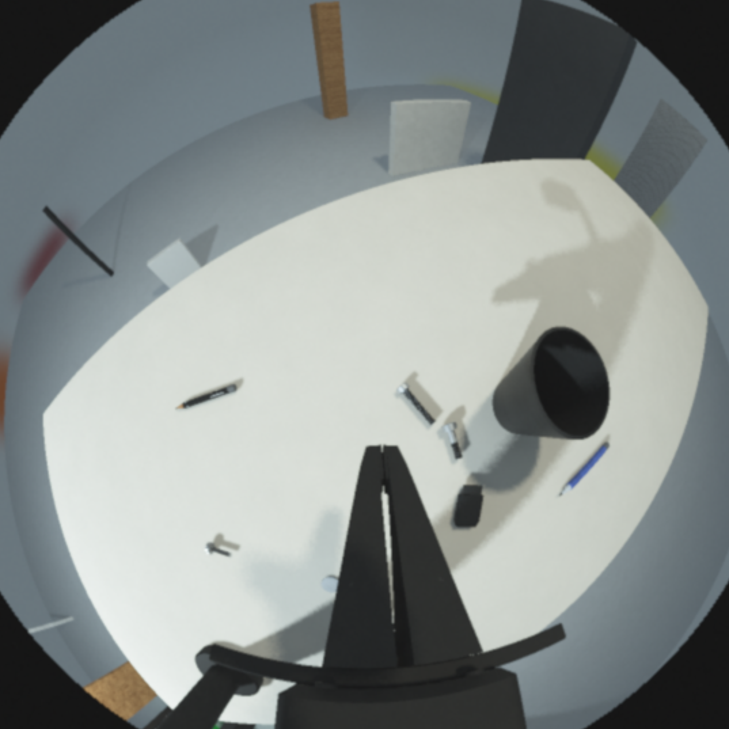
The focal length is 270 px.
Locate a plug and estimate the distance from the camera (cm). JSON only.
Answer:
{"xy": [469, 507], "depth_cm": 20.5}

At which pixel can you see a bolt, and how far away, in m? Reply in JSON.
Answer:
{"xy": [452, 439], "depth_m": 0.226}

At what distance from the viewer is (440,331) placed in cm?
27.2

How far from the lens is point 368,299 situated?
0.940 ft

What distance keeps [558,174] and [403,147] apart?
1.39 m

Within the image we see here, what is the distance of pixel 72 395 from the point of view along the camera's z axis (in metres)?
0.26

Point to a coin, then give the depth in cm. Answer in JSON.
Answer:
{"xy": [330, 584], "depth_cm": 19.1}

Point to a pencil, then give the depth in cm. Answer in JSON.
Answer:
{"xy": [208, 397], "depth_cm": 24.7}

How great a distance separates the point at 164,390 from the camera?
25.8 centimetres

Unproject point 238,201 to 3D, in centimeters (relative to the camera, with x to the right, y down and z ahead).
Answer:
(-93.2, -121.1, 155.4)

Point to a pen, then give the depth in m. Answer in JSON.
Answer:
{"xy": [585, 469], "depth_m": 0.208}

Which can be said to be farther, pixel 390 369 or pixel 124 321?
pixel 124 321

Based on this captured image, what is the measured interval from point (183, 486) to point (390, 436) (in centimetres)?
23.2

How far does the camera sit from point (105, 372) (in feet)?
0.88

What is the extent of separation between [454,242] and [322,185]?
170.9cm

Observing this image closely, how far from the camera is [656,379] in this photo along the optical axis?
0.799ft

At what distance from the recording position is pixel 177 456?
0.23 m

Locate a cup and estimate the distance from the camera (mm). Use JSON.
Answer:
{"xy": [559, 388], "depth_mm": 212}

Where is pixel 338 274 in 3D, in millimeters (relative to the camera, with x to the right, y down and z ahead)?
(-30, -105, 299)

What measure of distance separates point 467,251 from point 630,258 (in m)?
0.44

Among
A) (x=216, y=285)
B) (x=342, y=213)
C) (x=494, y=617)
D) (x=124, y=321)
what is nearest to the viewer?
(x=494, y=617)

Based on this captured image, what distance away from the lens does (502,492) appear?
21.7 centimetres

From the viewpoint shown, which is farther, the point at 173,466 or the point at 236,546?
the point at 173,466
